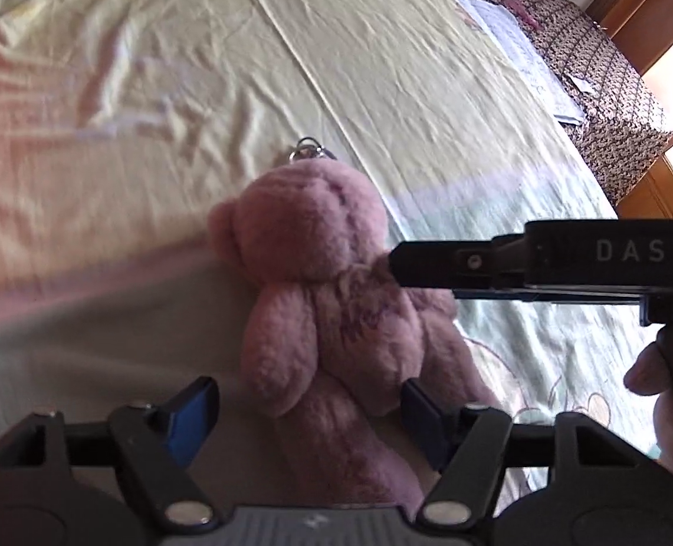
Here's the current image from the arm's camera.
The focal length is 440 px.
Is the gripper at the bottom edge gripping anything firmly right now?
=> No, its jaws are open
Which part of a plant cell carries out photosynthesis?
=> The chloroplast
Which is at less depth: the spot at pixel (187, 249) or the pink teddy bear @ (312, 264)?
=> Looks like the pink teddy bear @ (312, 264).
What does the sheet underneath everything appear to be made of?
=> It looks like a thin woven fabric, perhaps cotton.
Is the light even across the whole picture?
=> No, the fabric toward the upper part is bright while the lower left is in shadow.
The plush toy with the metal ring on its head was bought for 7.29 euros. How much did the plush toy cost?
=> 7.29 euros
